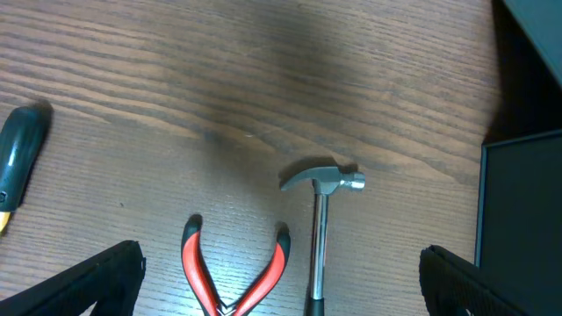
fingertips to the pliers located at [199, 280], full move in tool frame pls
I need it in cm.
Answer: 6.0cm to the left / 10.1cm down / 7.8cm forward
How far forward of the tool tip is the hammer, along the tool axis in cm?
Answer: 12.7cm
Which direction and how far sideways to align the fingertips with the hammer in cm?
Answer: 3.7cm to the right
